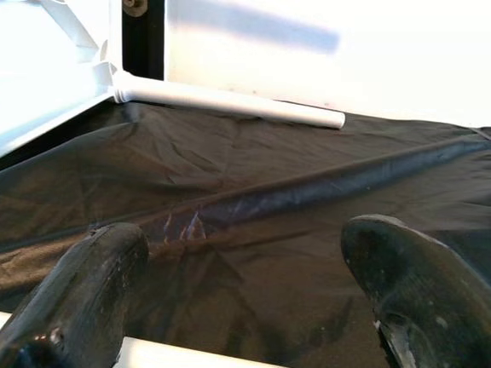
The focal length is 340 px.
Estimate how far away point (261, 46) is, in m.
0.67
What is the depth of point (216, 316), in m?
0.19
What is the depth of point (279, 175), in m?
0.36
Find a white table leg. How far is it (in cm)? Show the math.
Pixel: (227, 101)
Edge pixels: (115, 86), (342, 113)
Span in pixels = sqrt((342 - 115)^2 + (113 - 86)^2) = 229 px
Real span: about 37.2 cm
Distance = focal length * real span / span in pixels = 340 * 37.2 / 229 = 55.2 cm
